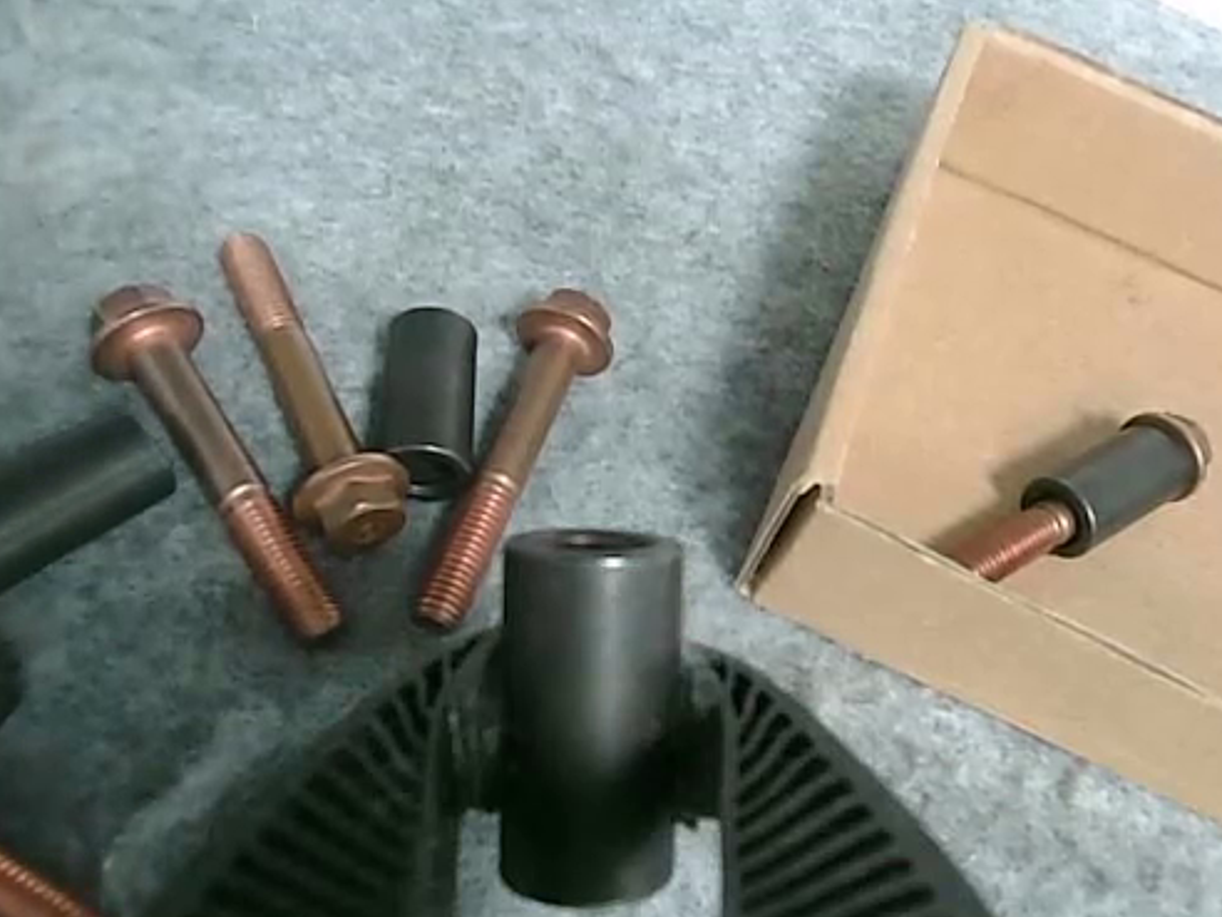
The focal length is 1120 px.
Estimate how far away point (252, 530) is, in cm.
18.5
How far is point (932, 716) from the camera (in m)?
0.20
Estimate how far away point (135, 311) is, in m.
0.20
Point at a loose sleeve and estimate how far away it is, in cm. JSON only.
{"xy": [425, 391], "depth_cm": 20.2}
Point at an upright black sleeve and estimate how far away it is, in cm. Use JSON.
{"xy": [592, 707], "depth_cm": 11.4}
